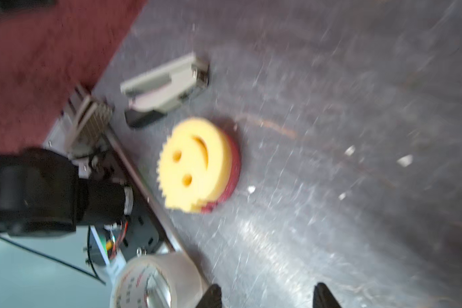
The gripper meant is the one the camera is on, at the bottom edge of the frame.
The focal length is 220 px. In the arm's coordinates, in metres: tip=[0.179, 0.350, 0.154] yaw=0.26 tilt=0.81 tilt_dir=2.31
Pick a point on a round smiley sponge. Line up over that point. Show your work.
Round smiley sponge: pixel (198, 169)
Going straight down, the gripper lands at: (328, 260)
Error right in the image ≈ -0.131 m
Error up in the image ≈ 0.090 m
Image right, in the arm's axes = (cos(yaw), sin(yaw)) = (cos(0.26), sin(0.26)) = (0.966, 0.257)
Image up, in the arm's axes = (-sin(yaw), cos(yaw)) = (-0.257, 0.966)
Move = error right × image right + error up × image up = -0.131 × (0.966, 0.257) + 0.090 × (-0.257, 0.966) = (-0.150, 0.053) m
Target = tip + move = (0.179, 0.350) + (-0.150, 0.053) = (0.029, 0.403) m
Distance to move = √((-0.150)² + 0.053²) = 0.159 m
Lined up to begin with (within 0.02 m)? 0.159 ≥ 0.02, so no
